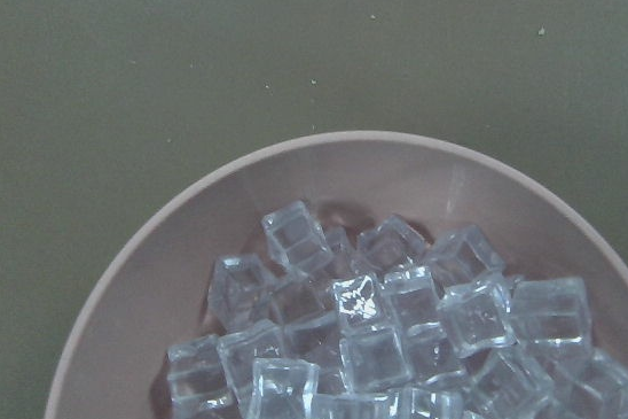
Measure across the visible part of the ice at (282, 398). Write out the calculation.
Physical size ≈ 2.2 cm
Endpoints: (252, 394), (310, 402)
Size in the image = sqrt((310 - 252)^2 + (402 - 394)^2) = 59 px
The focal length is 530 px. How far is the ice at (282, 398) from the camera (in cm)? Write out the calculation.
Depth = focal length * physical size / size in the image = 530 * 2.2 / 59 = 19.8 cm
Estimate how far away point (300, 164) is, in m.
0.20
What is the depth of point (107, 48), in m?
0.29
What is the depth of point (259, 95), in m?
0.29
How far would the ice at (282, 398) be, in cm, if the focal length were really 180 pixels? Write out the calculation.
Depth = focal length * physical size / size in the image = 180 * 2.2 / 59 = 6.7 cm
